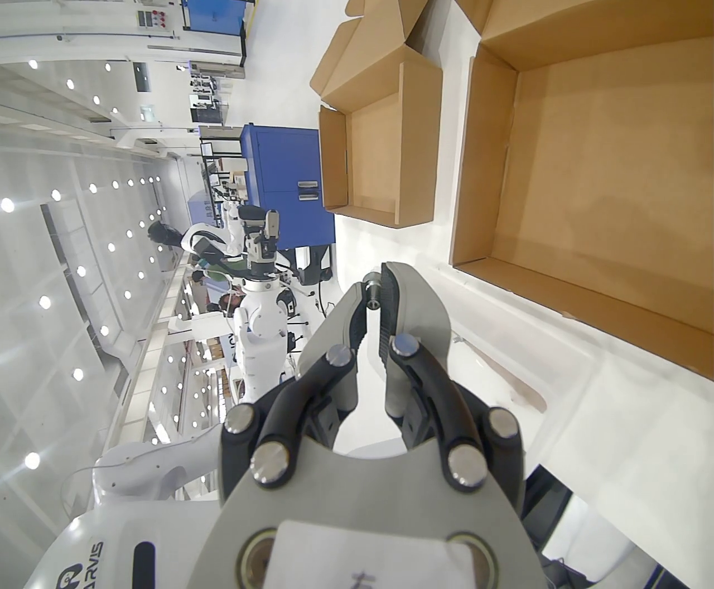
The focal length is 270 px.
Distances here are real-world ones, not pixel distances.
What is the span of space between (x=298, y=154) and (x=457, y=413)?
4.865 ft

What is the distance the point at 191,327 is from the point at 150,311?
1283 millimetres

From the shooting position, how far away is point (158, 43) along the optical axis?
3.957 meters

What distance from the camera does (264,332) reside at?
57.8 centimetres

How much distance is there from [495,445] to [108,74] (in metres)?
7.725

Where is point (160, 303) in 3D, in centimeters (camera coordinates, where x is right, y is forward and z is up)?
(-500.9, 613.5, -53.8)

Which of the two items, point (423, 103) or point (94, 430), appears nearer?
point (423, 103)

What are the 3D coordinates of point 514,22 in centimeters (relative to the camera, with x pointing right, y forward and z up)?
(11.9, 20.7, 21.3)

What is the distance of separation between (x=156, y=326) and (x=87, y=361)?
1.598 meters

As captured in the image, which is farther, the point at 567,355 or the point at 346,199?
the point at 346,199

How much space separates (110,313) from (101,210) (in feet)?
6.882

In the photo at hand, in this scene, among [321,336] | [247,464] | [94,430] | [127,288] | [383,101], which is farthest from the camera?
[127,288]

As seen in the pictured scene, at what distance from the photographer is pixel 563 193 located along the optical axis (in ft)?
0.841

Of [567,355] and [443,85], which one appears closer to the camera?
[567,355]

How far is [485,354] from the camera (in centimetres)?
37.9

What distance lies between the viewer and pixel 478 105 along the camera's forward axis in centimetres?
25.9

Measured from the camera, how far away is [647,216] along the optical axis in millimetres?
206

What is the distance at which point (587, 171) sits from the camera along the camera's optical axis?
0.778 ft

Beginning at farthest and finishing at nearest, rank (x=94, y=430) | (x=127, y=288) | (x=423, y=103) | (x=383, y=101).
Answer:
1. (x=127, y=288)
2. (x=94, y=430)
3. (x=383, y=101)
4. (x=423, y=103)

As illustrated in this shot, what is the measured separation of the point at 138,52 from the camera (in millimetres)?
3912

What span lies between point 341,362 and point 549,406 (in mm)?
338

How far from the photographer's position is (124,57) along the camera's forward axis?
153.03 inches

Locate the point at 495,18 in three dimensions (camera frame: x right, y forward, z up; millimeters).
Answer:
(111, 223, 232)
